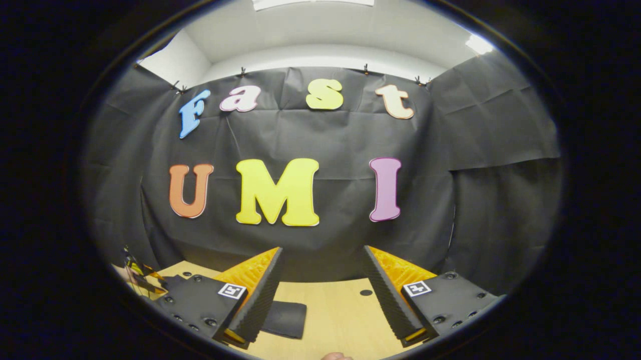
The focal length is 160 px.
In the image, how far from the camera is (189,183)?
2.169ft

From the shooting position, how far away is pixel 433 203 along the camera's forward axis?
70.5 centimetres

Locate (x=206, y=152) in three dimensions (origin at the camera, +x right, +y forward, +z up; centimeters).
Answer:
(-56.6, 69.1, 25.3)

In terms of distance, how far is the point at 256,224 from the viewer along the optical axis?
0.71m

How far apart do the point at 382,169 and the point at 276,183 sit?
0.48m

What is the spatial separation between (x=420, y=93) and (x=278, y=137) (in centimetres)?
92.8

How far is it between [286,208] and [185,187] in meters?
0.56

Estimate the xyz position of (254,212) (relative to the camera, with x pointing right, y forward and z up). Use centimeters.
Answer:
(-27.2, 70.3, -8.7)

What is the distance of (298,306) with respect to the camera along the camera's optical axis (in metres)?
0.53

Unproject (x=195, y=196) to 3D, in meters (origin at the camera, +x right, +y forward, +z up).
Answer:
(-0.606, 0.673, -0.006)

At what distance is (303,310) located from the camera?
49.8cm

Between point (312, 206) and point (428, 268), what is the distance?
0.81m

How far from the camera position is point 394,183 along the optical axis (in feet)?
2.30

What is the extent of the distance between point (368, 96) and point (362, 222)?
755mm

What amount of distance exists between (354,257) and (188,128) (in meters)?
1.20

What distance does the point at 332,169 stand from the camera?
2.318 feet

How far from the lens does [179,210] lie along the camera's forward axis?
0.63 meters

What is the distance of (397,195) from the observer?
70.7 cm
